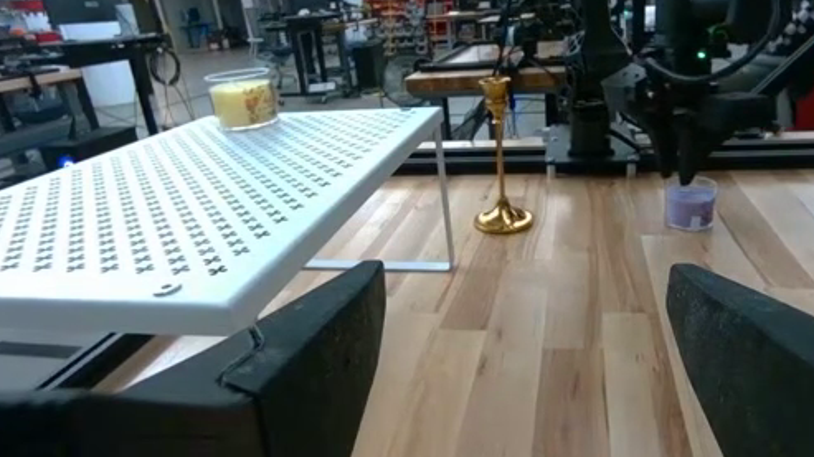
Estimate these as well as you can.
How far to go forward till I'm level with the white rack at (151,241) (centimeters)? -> 12.3 cm
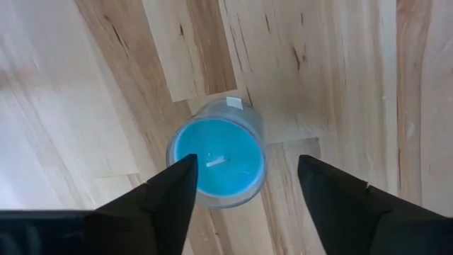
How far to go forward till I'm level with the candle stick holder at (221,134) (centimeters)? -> 1.1 cm
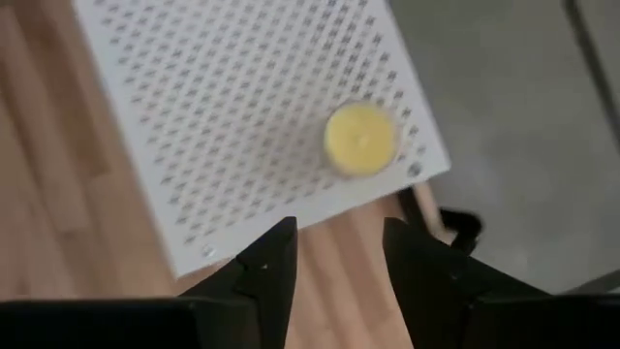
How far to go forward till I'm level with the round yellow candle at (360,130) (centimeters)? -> 10.7 cm
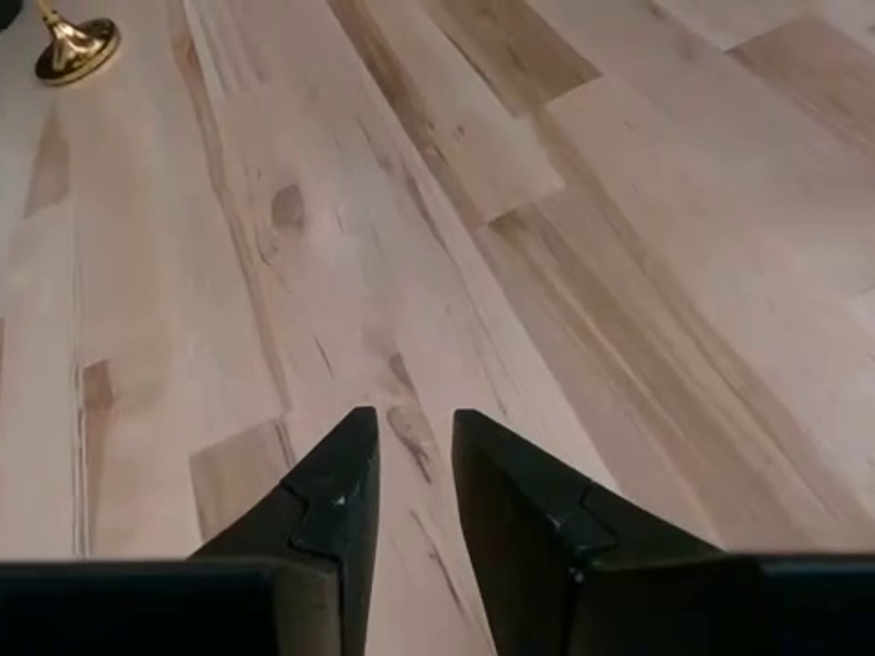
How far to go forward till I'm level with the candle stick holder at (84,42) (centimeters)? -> 36.7 cm
